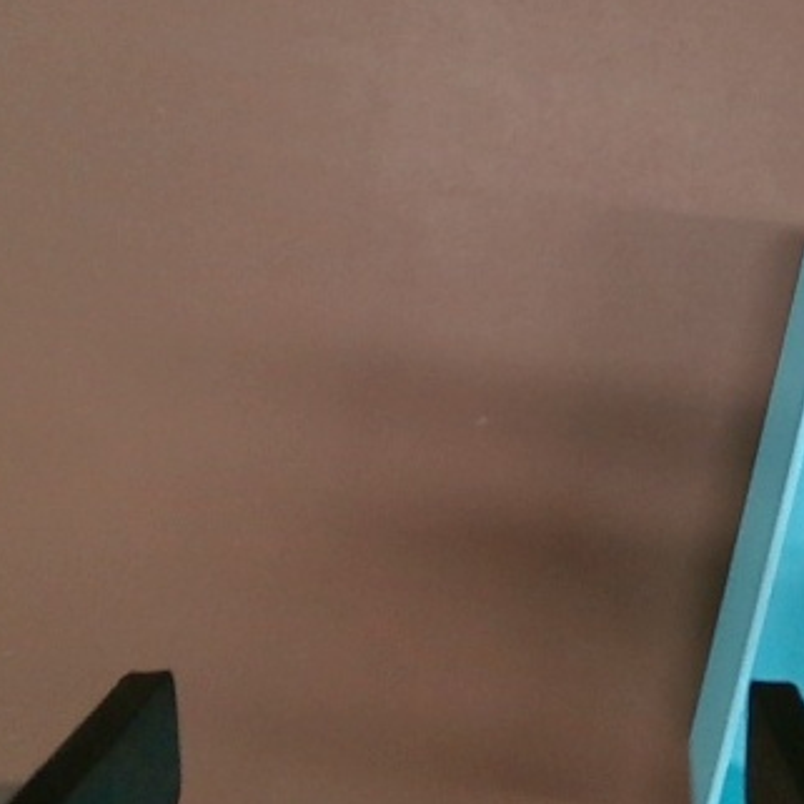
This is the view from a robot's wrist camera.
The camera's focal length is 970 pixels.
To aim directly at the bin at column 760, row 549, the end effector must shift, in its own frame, down.
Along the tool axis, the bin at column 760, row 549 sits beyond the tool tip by 27 centimeters.
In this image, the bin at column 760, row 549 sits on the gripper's right.
